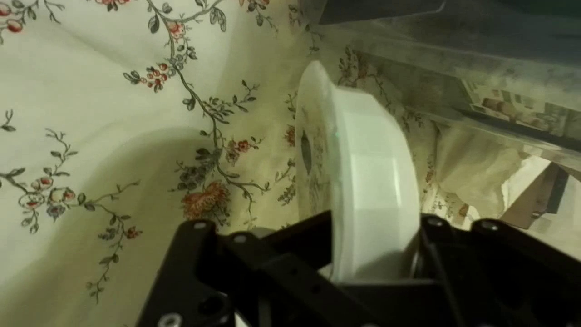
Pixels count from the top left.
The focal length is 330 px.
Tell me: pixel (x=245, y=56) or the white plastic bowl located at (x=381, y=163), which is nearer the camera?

The white plastic bowl located at (x=381, y=163)

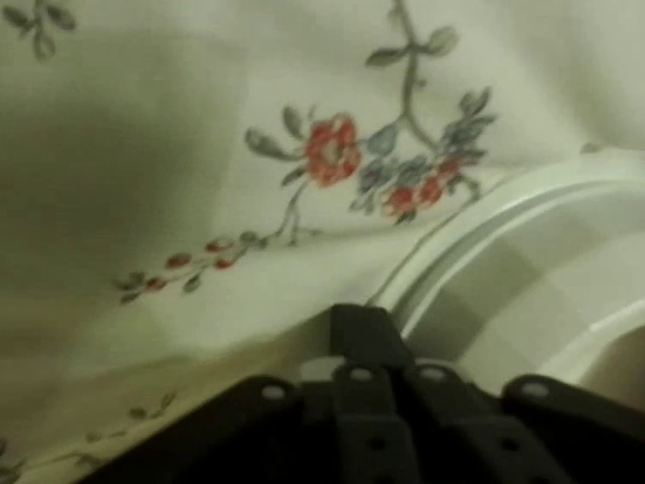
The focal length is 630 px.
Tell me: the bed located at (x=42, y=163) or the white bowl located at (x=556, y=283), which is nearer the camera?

The bed

